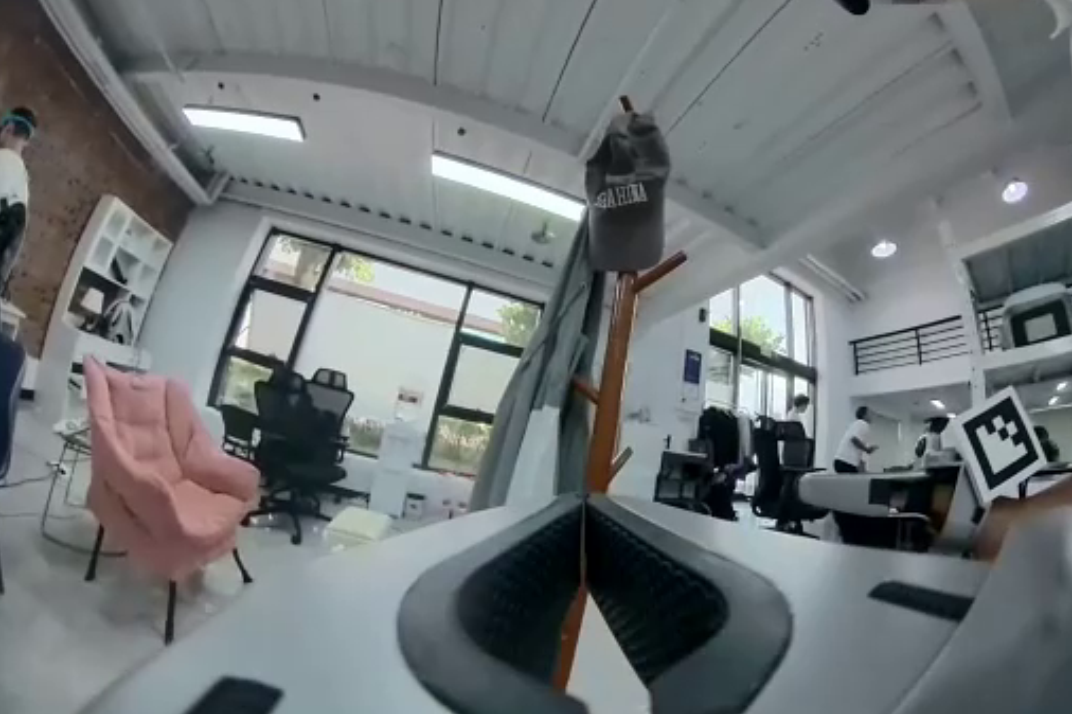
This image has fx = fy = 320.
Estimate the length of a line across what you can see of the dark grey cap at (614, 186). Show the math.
Actual size ≈ 12.3 cm
Edge pixels: (585, 186), (666, 186)
Size in the image = 666 − 585 = 81 px
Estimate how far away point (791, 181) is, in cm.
194.8
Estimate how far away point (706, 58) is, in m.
1.298
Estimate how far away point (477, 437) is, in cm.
357.2
